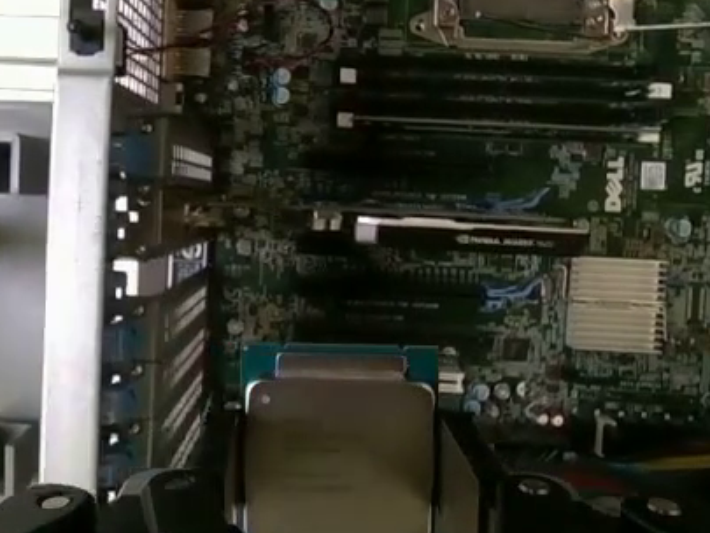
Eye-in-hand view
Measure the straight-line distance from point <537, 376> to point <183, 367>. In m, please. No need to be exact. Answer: My estimate is 0.17 metres.
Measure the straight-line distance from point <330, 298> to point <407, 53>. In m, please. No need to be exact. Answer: My estimate is 0.12 metres.
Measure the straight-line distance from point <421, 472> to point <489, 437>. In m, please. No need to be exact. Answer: My estimate is 0.20 metres.
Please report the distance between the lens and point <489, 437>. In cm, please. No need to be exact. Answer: Maybe 35 centimetres.
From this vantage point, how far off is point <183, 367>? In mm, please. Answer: 284 millimetres or so.
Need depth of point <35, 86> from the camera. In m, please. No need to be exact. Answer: The depth is 0.35 metres.
